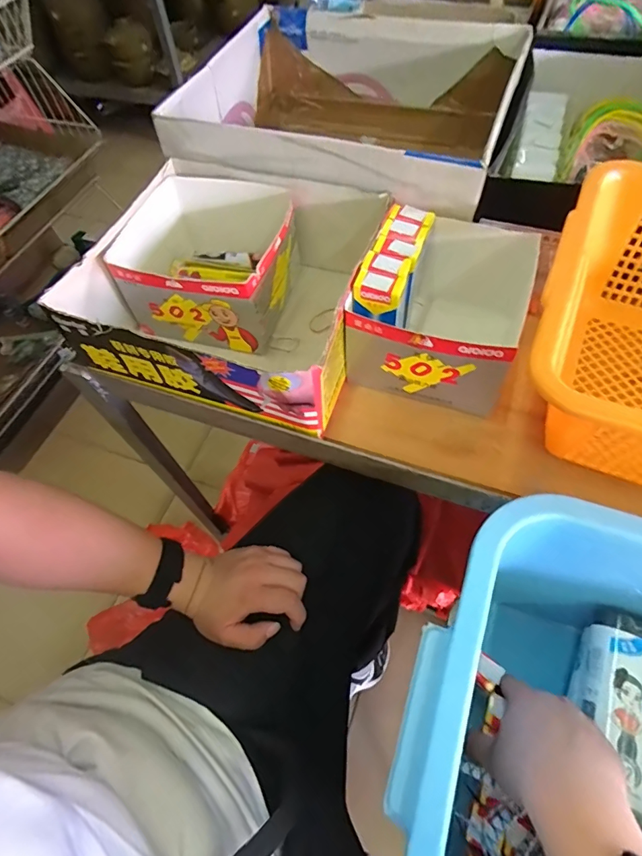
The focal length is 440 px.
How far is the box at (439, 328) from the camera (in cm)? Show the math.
Opposite edges: (459, 221), (413, 397)
True span ~ 17.2 cm
Apparent span = sqrt((459 - 413)**2 + (397 - 221)**2) = 182 px
Depth = focal length * true span / apparent span = 440 * 17.2 / 182 = 41.6 cm
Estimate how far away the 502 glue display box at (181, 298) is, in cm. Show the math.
Opposite edges: (102, 259), (290, 259)
True span ~ 19.7 cm
Apparent span = 290 - 102 = 188 px
Depth = focal length * true span / apparent span = 440 * 19.7 / 188 = 46.1 cm
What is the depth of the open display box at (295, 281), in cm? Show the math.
Opposite edges: (43, 294), (346, 372)
True span ~ 30.9 cm
Apparent span = sqrt((346 - 43)**2 + (372 - 294)**2) = 313 px
Depth = focal length * true span / apparent span = 440 * 30.9 / 313 = 43.4 cm
